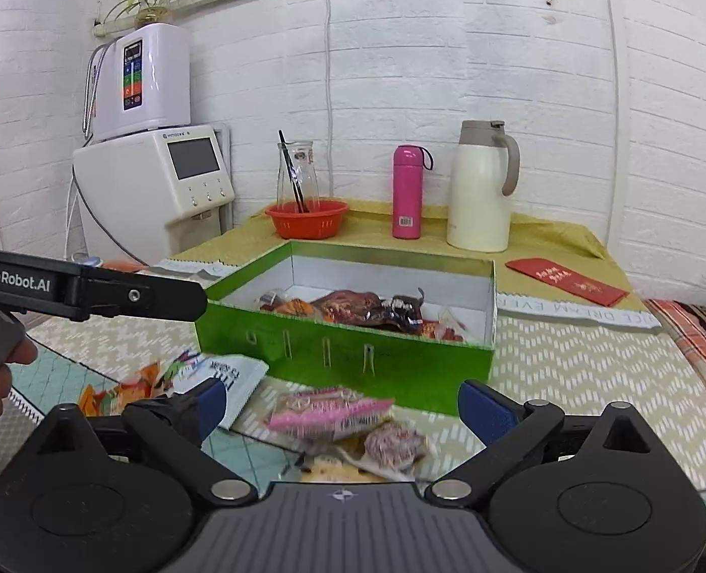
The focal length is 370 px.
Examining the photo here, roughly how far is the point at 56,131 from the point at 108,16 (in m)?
0.41

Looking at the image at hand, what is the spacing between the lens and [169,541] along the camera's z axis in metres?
0.04

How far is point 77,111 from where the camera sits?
2.843 feet

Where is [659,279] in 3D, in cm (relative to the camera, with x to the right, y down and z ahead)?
(74.7, -1.8, 69.1)

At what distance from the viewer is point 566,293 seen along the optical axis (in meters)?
0.51

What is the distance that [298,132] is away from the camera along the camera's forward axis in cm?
87.2

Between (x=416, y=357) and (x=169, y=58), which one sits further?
(x=169, y=58)

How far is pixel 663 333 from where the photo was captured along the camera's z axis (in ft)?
1.22

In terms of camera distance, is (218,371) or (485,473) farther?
(218,371)

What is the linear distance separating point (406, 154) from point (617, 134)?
0.49m

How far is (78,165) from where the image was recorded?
2.748 feet

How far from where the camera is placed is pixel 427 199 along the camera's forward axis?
2.737 feet

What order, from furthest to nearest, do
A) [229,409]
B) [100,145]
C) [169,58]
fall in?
[100,145]
[169,58]
[229,409]

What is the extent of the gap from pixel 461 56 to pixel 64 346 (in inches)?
35.29

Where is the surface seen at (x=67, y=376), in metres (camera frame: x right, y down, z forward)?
(-0.314, 0.099, 0.319)

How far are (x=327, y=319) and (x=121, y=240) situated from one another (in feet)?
2.54

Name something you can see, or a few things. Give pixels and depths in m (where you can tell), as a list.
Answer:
- small orange packet (133,391)
- white packet (234,376): 0.301 m
- pink packet (330,409): 0.229 m

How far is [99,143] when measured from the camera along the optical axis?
2.591 ft
